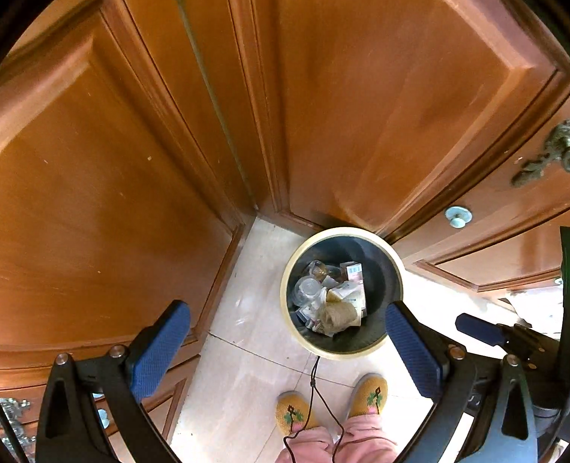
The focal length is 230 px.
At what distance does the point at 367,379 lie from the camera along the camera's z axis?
1.735ft

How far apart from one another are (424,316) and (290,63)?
0.70 meters

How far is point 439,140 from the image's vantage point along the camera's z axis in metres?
0.17

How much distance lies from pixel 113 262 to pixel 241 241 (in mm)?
404

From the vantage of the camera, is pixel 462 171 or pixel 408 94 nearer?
pixel 408 94

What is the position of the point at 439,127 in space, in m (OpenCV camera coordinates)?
(0.139, -0.094, 0.159)

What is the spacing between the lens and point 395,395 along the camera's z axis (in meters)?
0.51

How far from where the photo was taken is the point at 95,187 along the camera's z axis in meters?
0.13

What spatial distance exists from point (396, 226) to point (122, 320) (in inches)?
16.53

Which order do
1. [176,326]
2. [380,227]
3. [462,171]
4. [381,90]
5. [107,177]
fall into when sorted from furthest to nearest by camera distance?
[380,227] → [462,171] → [381,90] → [107,177] → [176,326]

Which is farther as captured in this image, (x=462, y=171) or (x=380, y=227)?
(x=380, y=227)

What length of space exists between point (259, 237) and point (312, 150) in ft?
1.32

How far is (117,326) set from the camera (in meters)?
0.19

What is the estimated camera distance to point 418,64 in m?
0.12

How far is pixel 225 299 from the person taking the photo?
61.6 cm

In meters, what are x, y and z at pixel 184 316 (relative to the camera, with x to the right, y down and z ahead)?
(-0.050, 0.042, 0.103)

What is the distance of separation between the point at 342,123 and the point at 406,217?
7.35 inches

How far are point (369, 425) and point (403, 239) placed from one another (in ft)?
1.57

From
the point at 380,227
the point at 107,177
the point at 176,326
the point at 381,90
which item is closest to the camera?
the point at 176,326

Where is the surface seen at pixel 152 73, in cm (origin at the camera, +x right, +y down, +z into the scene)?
(-10.6, -12.7, 13.1)

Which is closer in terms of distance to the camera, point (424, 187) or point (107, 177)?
point (107, 177)

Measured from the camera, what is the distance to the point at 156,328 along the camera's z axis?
0.265 feet

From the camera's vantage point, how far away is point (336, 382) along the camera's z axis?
541mm
